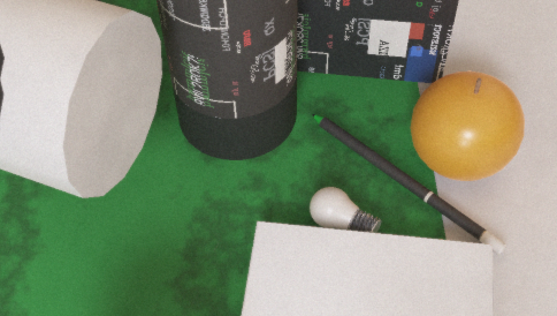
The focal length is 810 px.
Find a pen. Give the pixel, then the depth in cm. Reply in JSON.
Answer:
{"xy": [411, 185], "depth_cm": 47.8}

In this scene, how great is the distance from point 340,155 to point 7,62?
22.7 cm

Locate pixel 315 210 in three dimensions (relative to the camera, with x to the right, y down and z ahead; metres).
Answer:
(0.021, 0.029, 0.456)

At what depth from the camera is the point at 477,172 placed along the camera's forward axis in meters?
0.458

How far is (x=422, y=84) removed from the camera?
536mm

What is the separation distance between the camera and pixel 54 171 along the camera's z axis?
34.3 cm

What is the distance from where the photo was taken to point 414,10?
0.487 metres

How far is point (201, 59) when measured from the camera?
1.417 feet

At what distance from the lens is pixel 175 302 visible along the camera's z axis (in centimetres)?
44.2

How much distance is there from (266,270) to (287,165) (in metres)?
0.089

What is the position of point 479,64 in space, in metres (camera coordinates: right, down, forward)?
(0.132, -0.062, 0.546)

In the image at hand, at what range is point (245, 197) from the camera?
48.3 cm

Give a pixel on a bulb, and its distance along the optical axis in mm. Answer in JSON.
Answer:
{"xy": [341, 212], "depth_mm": 452}

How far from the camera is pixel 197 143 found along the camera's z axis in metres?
0.500
